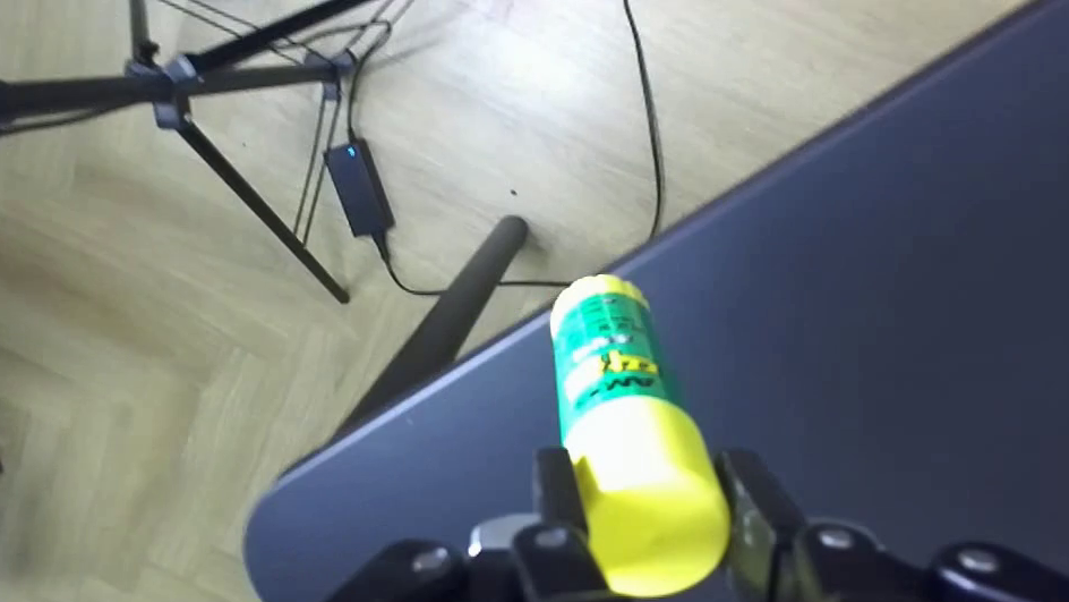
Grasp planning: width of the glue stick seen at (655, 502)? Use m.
0.026 m

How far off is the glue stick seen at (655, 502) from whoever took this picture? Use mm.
153 mm

